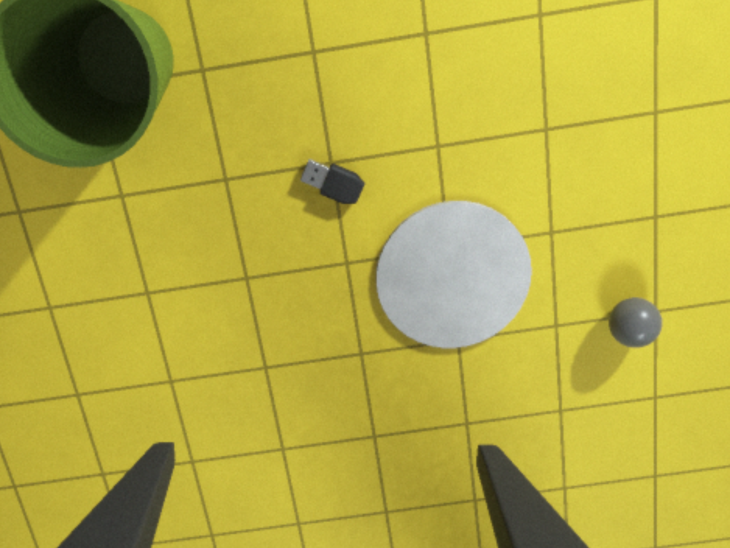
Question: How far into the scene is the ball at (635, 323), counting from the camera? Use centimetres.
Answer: About 42.3 cm.

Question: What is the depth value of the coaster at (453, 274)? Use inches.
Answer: About 17.0 in.

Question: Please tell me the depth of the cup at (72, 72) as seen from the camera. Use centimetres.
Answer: About 37.5 cm.

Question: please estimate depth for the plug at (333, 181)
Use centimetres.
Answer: About 40.6 cm.

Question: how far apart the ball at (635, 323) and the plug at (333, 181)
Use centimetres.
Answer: About 18.0 cm.

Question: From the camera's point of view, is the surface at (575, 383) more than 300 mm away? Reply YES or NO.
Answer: YES.

